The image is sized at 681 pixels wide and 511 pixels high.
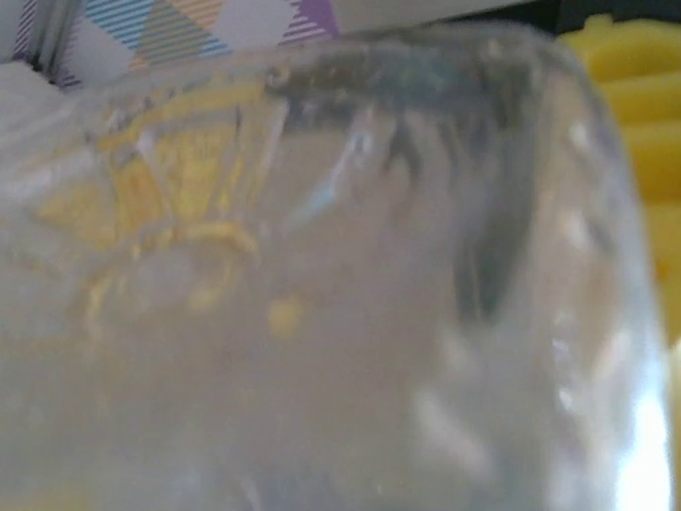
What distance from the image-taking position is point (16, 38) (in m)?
0.671

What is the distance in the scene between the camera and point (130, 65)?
70.8 cm

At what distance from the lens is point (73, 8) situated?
2.240 ft

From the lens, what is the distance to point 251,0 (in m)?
0.629

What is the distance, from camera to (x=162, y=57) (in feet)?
2.265

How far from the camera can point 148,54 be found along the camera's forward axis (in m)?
0.694

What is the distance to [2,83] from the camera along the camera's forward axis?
61.3 centimetres

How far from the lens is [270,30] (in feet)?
2.094
